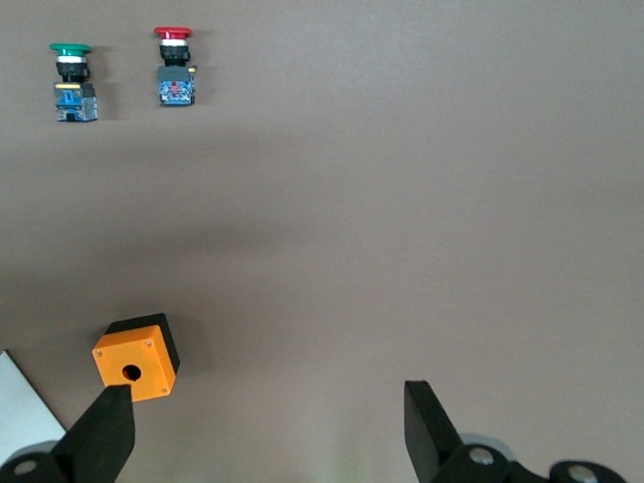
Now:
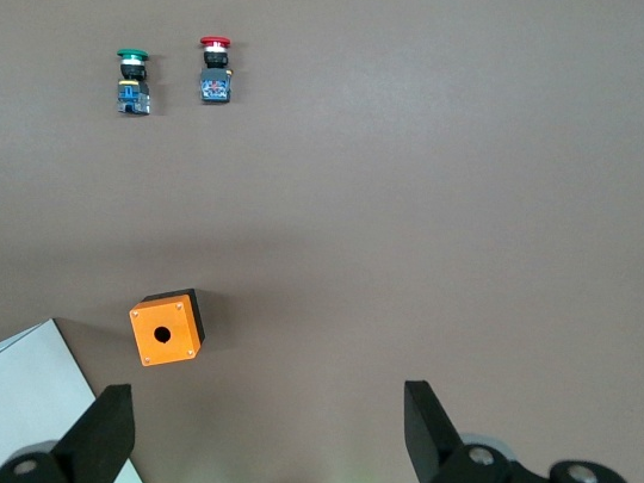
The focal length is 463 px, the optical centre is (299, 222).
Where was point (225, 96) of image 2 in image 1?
[189, 98]
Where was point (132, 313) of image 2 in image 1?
[96, 351]
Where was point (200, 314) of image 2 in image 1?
[174, 339]
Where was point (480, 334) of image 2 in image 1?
[473, 345]
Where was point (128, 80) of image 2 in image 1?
[67, 83]
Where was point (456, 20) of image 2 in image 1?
[460, 3]
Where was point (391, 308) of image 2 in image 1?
[381, 323]
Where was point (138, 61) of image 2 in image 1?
[78, 58]
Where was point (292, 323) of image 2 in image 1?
[275, 343]
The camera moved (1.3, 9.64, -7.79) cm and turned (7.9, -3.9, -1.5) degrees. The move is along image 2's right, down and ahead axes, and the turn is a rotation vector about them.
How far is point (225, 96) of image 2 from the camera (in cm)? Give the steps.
Match in image 1: (189, 98)
Lens distortion: small
Corrected for the turn = (189, 98) rotated by (-7.9, 3.9, 1.5) degrees = (227, 163)
Disparity in y = 163 - 96 = 67 px
Pixels from centre = 163 - 222 = -59 px
Depth = (focal length * move down - pixels from centre * move ahead) / disparity = (463 * 9.64 - (-59) * (-7.79)) / 67 = (4463.32 - 459.61) / 67 = 4003.71 / 67 = 59.8 cm
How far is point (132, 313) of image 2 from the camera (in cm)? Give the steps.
Match in image 1: (96, 351)
Lens distortion: small
Corrected for the turn = (96, 351) rotated by (-7.9, 3.9, 1.5) degrees = (120, 413)
Disparity in y = 413 - 313 = 100 px
Pixels from centre = 413 - 222 = 191 px
Depth = (focal length * move down - pixels from centre * move ahead) / disparity = (463 * 9.64 - 191 * (-7.79)) / 100 = (4463.32 - (-1487.89)) / 100 = 5951.21 / 100 = 59.5 cm
